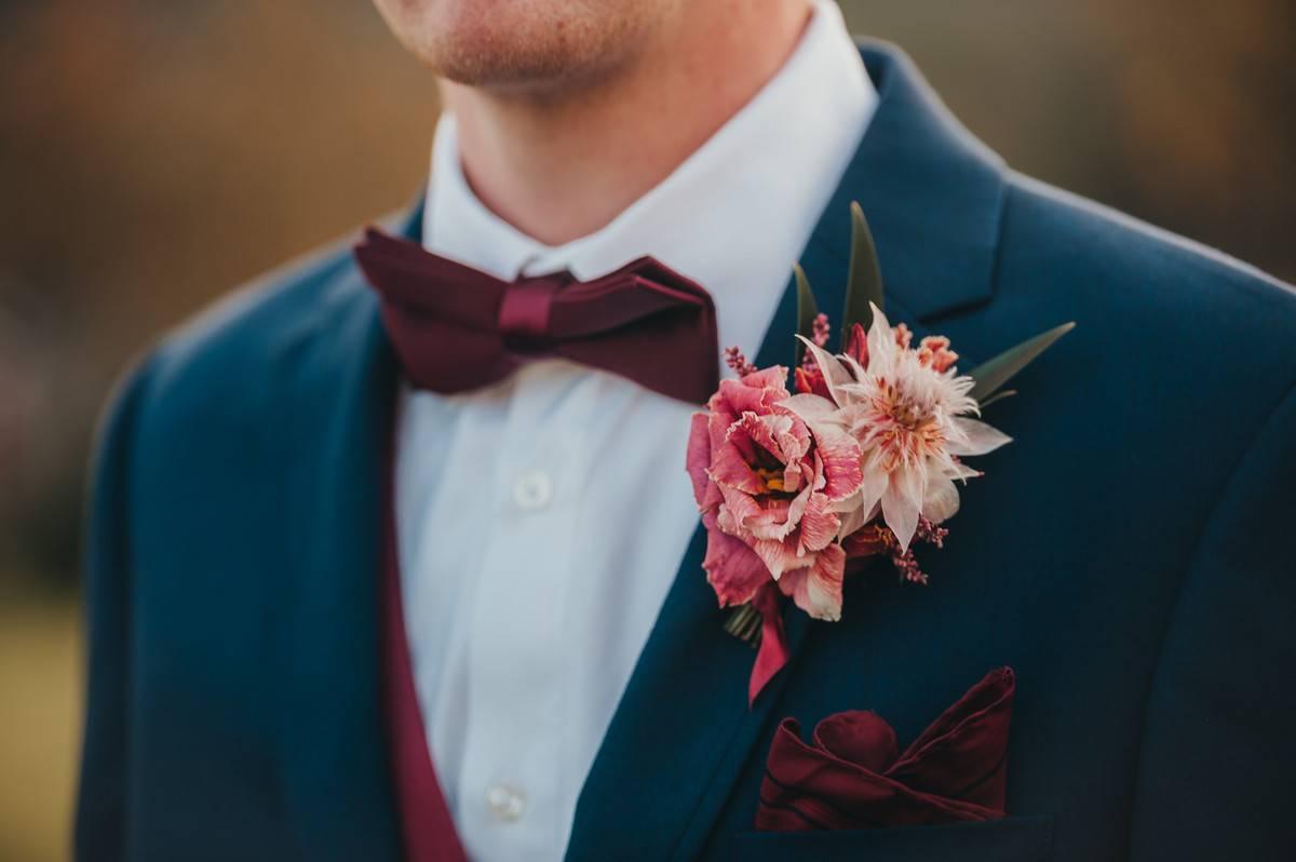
Q1. Find the depth of the burgundy pocket square.
A1. 23.5 inches

Q2. Is the distance from the camera to the boutonniere smaller than the distance from the camera to the burgundy bow tie? True or false?
A2. true

Q3. What distance is the pink flower at (771,494) from the camera at?
A3. 23.4 inches

Q4. I want to know how far point (676,182) is from the camera.
A4. 27.4 inches

Q5. point (476,615) vs the blush white dahlia, which is further away
A5. point (476,615)

